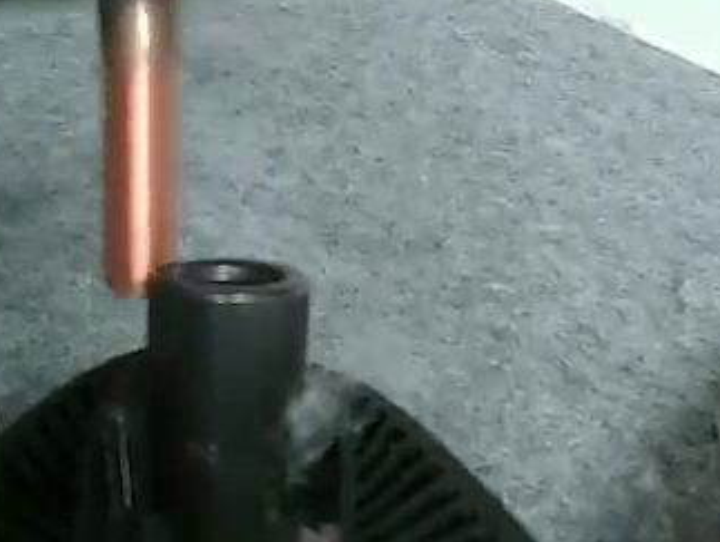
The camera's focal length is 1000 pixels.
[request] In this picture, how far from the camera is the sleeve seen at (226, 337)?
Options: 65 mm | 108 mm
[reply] 108 mm
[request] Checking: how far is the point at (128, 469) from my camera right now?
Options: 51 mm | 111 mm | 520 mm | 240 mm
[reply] 111 mm
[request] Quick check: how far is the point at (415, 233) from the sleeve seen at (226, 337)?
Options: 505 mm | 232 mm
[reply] 232 mm
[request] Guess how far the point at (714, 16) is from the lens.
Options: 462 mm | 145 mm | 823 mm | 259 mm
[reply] 462 mm
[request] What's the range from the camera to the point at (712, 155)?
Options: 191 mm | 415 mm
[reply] 415 mm
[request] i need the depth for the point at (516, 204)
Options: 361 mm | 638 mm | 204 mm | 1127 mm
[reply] 361 mm
